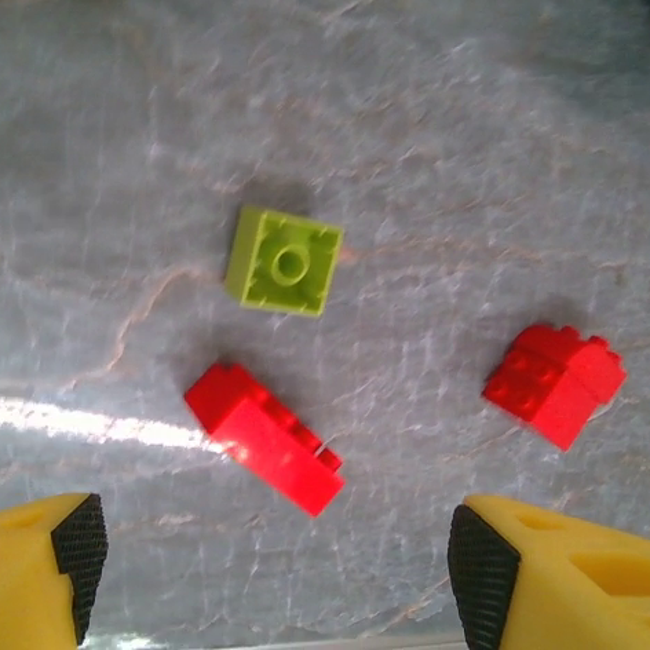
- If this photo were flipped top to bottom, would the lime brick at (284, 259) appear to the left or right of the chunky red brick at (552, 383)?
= left
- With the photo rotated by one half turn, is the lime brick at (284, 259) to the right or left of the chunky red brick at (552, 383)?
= right
